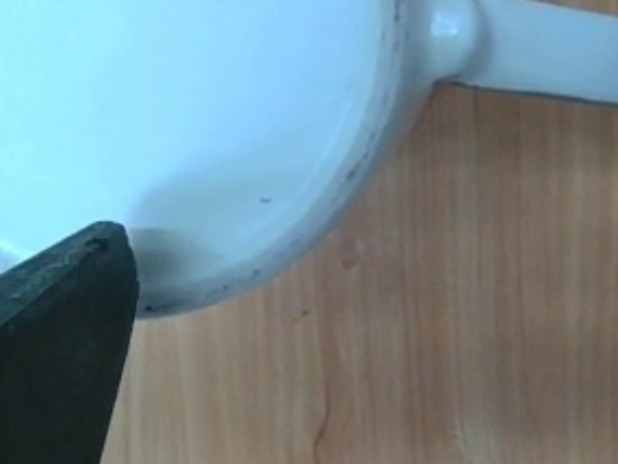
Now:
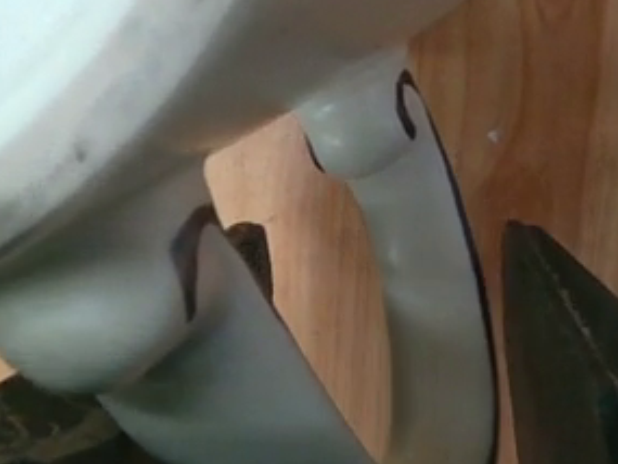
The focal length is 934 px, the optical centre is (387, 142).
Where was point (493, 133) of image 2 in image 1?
hidden
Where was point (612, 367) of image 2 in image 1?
on the gripper
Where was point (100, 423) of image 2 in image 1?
on the gripper
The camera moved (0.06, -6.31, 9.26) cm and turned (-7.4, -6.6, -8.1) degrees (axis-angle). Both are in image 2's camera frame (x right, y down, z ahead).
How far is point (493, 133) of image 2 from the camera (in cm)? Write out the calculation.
Same point in image 1: hidden, so can't triangulate
Estimated depth ≈ 15.2 cm
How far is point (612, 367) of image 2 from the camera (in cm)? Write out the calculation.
Same point in image 1: it moves with the camera, so can't triangulate
Estimated depth ≈ 9.0 cm
